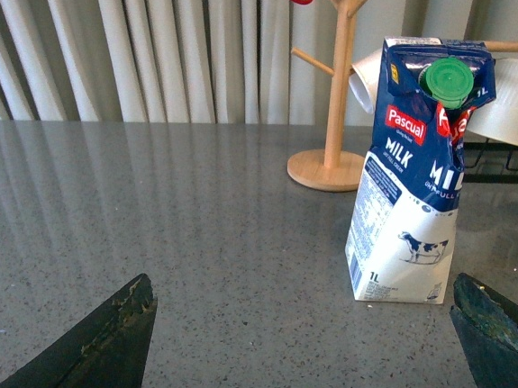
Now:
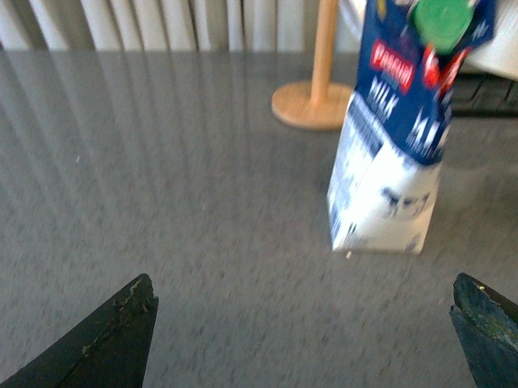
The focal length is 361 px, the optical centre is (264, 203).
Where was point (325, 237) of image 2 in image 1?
[346, 288]
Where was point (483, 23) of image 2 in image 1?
[483, 89]
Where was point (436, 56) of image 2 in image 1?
[445, 114]
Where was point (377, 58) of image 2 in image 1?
[391, 118]
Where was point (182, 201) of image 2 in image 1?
[204, 253]
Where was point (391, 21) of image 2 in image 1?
[403, 85]
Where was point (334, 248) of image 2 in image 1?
[356, 298]
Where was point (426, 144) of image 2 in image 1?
[443, 189]
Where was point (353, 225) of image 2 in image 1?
[374, 274]
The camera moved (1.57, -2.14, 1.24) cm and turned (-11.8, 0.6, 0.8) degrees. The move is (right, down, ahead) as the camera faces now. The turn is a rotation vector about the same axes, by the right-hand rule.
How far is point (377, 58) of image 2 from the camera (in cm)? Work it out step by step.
Same point in image 1: (391, 118)
Lens distortion: small
Without the rotation = (391, 118) rotated by (11.8, -0.6, -0.8) degrees = (394, 33)
Disparity in y = 33 - 58 = -25 px
Pixels from centre = 33 - 203 = -170 px
Depth = (focal length * move down - pixels from centre * move ahead) / disparity = (361 * (-2.14) - (-170) * 1.24) / (-25) = (-772.54 - (-210.8)) / (-25) = -561.74 / (-25) = 22.5 cm
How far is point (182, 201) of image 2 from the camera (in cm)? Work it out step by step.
Same point in image 1: (204, 253)
Lens distortion: small
Without the rotation = (204, 253) rotated by (11.8, -0.6, -0.8) degrees = (201, 179)
Disparity in y = 179 - 201 = -22 px
Pixels from centre = 179 - 203 = -24 px
Depth = (focal length * move down - pixels from centre * move ahead) / disparity = (361 * (-2.14) - (-24) * 1.24) / (-22) = (-772.54 - (-29.76)) / (-22) = -742.78 / (-22) = 33.8 cm
